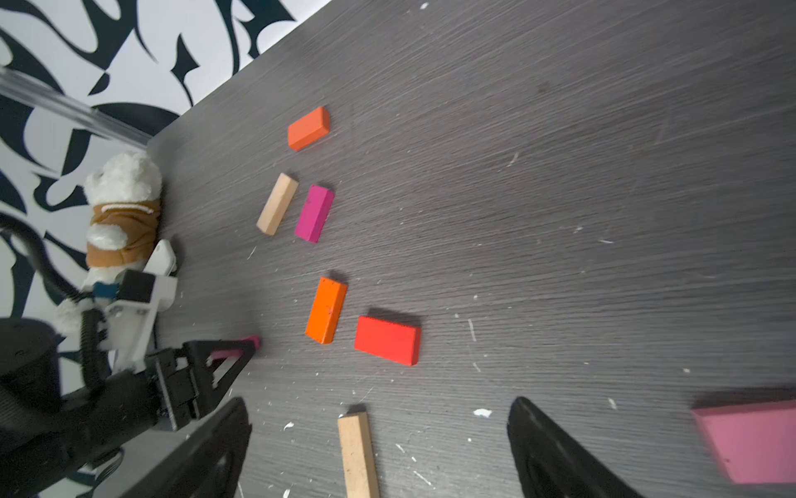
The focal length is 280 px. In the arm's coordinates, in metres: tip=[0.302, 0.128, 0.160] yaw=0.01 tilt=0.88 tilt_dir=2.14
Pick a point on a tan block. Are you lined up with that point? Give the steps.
Tan block: at (357, 453)
Spot straight below the gripper: (488, 364)
Gap right in the picture ≈ -0.113 m
Gap up in the picture ≈ -0.075 m
Picture right, in the arm's axes = (cos(yaw), sin(yaw)) = (cos(0.01), sin(0.01)) = (1.000, 0.010)
Picture up, in the arm's axes = (-sin(yaw), cos(yaw)) = (-0.010, 1.000)
Move = gap right × picture right + gap up × picture up = -0.113 × (1.000, 0.010) + (-0.075) × (-0.010, 1.000) = (-0.112, -0.076) m
Goal = tip + move = (0.302, 0.128) + (-0.112, -0.076) = (0.190, 0.052) m
Length of the move = √((-0.112)² + (-0.076)²) = 0.135 m
Lined up (within 0.02 m)? 0.135 ≥ 0.02, so no
